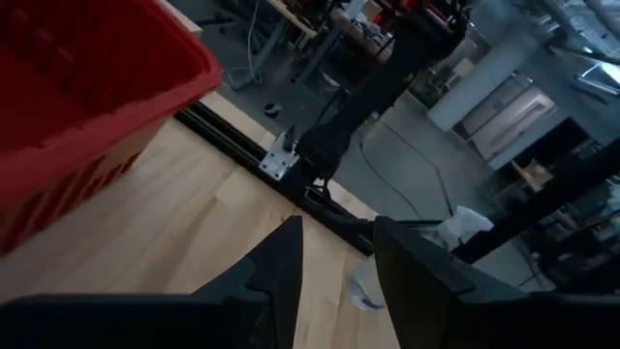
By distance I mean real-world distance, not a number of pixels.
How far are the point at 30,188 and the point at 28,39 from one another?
1.231 ft

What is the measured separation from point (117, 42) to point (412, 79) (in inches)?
17.12

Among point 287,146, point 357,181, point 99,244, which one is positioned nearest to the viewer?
point 99,244

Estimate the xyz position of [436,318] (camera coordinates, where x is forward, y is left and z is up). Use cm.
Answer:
(6.4, -2.6, -2.9)

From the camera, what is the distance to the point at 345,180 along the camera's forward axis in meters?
2.826

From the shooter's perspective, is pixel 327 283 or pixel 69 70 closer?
pixel 69 70

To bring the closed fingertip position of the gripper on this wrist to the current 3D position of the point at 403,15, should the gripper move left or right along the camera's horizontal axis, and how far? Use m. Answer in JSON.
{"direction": "right", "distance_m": 0.138}

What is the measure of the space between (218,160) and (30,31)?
313 millimetres

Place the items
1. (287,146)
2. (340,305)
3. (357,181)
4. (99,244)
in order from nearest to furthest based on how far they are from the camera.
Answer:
(99,244), (340,305), (287,146), (357,181)

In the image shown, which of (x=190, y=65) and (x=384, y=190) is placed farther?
(x=384, y=190)

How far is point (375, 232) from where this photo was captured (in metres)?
0.106

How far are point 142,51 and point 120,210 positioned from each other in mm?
206

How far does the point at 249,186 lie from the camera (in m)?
0.603

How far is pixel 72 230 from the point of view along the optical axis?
0.358 meters

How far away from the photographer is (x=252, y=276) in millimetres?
64

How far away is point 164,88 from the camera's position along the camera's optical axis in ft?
1.319

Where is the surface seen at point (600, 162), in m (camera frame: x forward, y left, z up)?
(0.493, -0.458, 0.024)

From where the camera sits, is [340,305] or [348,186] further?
[348,186]

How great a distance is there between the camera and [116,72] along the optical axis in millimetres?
409

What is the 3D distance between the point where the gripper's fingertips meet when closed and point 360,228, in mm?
569

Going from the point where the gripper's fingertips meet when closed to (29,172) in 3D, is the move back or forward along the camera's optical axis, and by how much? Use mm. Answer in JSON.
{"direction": "forward", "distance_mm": 66}

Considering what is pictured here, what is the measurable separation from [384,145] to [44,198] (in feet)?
13.107

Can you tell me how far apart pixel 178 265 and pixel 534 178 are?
5.793 m

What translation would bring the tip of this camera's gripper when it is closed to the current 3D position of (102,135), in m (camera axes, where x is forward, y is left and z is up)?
(0.111, 0.159, 0.049)

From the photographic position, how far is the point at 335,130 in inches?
22.54

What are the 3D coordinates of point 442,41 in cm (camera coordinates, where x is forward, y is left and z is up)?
(47.9, -20.0, 21.0)

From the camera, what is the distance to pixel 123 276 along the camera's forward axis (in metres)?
0.359
